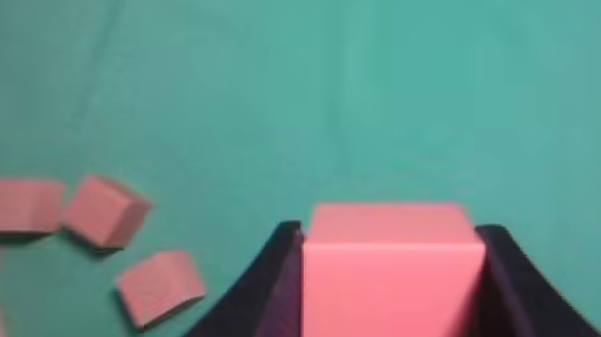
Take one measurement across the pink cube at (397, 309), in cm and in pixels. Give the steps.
Real span ≈ 2.8 cm
Opposite edges: (303, 309), (472, 309)
Span in the image = 472 − 303 = 169 px
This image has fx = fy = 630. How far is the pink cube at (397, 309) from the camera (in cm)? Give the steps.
Depth = focal length × real span / span in the image = 630 × 2.8 / 169 = 10.4 cm
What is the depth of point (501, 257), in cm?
10.2
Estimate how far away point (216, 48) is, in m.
0.399
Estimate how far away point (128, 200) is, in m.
0.357
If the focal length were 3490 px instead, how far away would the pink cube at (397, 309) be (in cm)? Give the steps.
Depth = focal length × real span / span in the image = 3490 × 2.8 / 169 = 57.8 cm
